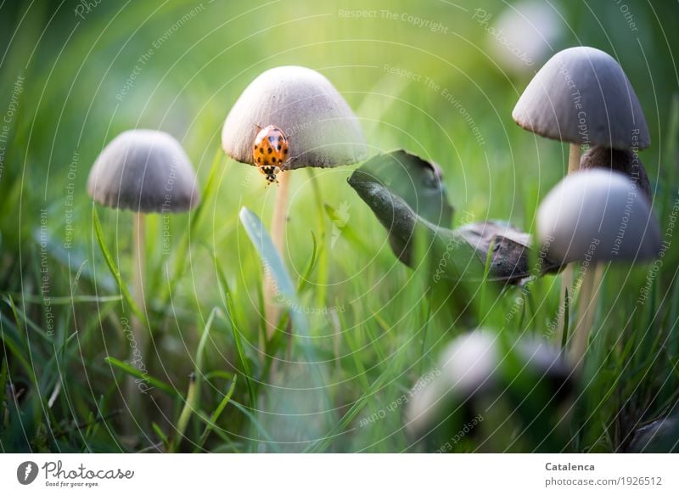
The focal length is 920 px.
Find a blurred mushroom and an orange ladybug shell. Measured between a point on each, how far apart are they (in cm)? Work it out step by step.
Blurred mushroom: pixel (583, 108), depth ≈ 13.4 cm
Orange ladybug shell: pixel (270, 147), depth ≈ 14.0 cm
Difference in the image plane ≈ 4.6 cm
Depth difference = 14.0 − 13.4 = 0.6 cm
Total distance = √(difference in the image plane² + depth difference²) = √(4.6² + 0.6²) = 4.6 cm
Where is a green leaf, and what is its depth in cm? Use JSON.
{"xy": [444, 240], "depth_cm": 14.7}
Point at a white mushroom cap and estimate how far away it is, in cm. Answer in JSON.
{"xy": [296, 120], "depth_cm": 14.3}
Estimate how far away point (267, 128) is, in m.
0.141
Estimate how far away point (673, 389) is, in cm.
15.4
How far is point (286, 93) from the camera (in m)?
0.144
